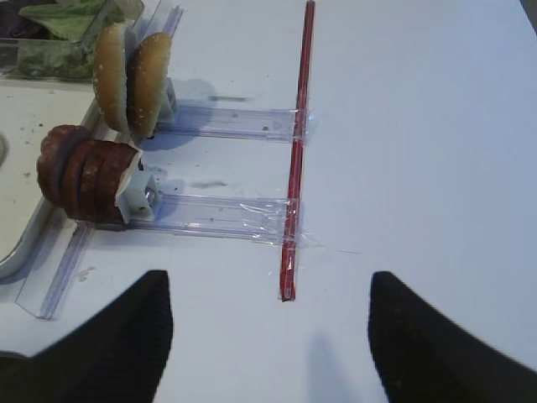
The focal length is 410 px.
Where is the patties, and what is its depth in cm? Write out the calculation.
Pixel: (83, 175)
Opposite edges: (75, 219), (93, 139)
Apparent size = √((93 - 75)² + (219 - 139)²) = 82 px
Real size ≈ 6.1 cm
Distance = focal length · real size / apparent size = 410 · 6.1 / 82 = 30.5 cm
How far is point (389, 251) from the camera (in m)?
0.317
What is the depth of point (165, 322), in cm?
11.2
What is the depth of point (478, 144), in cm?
37.9
